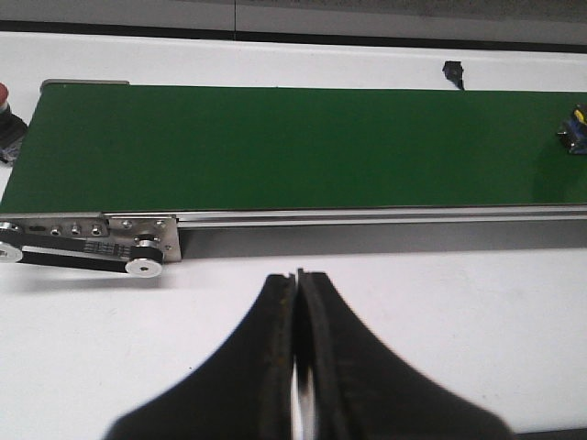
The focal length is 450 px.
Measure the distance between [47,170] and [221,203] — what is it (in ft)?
0.459

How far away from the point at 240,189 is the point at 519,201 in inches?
9.24

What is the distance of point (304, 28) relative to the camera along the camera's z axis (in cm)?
60.6

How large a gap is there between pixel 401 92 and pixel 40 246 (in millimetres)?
350

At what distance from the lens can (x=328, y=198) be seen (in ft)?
1.203

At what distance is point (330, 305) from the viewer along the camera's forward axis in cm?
9.9

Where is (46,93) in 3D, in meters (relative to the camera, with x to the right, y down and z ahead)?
(-0.224, -0.096, 0.410)

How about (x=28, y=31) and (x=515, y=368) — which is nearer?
(x=515, y=368)

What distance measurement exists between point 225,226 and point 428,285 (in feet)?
0.624

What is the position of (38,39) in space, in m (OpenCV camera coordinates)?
(-0.316, -0.198, 0.561)

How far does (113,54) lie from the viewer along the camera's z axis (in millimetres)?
557

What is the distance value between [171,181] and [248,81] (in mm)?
235

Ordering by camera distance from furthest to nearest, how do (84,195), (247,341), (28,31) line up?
(28,31) > (84,195) > (247,341)

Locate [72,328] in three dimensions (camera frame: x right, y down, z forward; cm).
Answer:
(-17.2, 10.0, 35.3)

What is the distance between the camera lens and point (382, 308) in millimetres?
389

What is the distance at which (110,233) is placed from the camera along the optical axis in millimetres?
349

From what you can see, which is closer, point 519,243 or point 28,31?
point 519,243

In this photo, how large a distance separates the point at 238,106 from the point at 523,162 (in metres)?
0.267

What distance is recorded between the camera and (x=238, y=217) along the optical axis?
13.95 inches

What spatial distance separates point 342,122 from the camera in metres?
0.423

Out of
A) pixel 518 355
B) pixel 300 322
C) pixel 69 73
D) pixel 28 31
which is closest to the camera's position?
pixel 300 322

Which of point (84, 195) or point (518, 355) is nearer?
point (84, 195)

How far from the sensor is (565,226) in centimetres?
46.3
